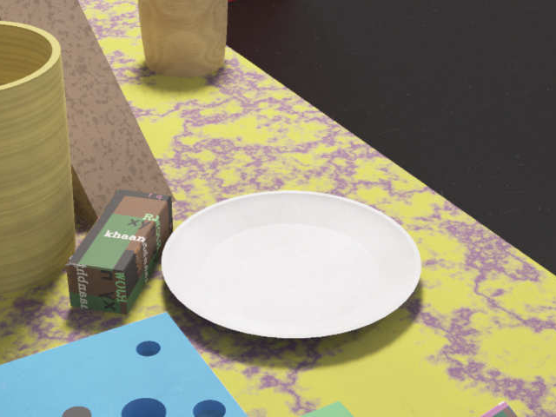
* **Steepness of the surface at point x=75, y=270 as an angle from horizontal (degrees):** 90
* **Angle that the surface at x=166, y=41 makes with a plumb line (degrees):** 3
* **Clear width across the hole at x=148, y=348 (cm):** 1
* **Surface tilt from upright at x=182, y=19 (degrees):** 1
